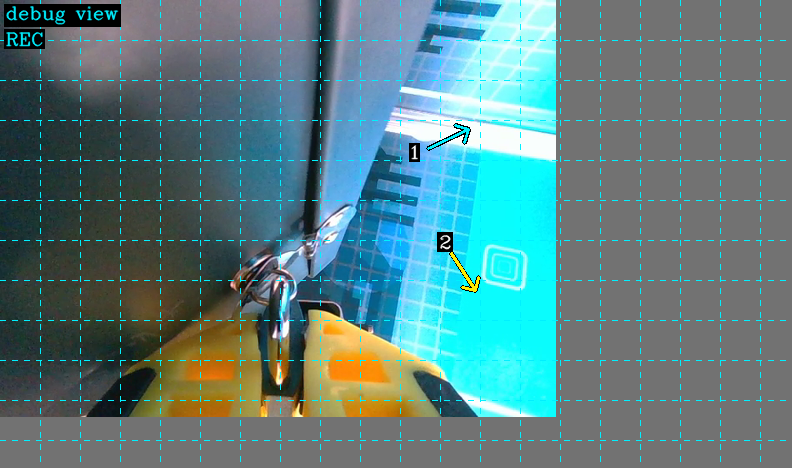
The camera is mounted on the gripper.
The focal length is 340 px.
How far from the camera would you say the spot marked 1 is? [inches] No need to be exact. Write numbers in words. Twenty-seven inches
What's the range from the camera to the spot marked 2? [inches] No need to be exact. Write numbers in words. Twenty-five inches
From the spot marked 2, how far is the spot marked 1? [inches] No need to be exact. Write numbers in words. Thirteen inches
